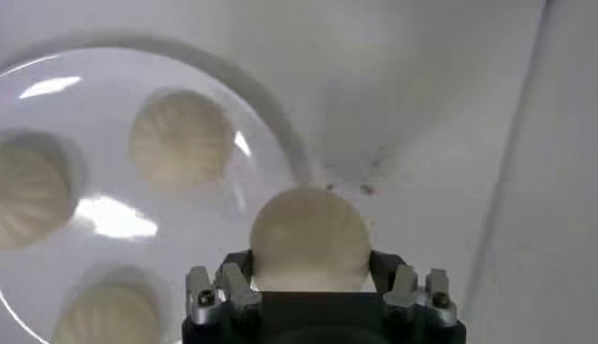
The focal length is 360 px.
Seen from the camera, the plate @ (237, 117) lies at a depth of 367 mm.
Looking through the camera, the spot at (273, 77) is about 379 mm away.
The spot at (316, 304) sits 154 mm from the camera.
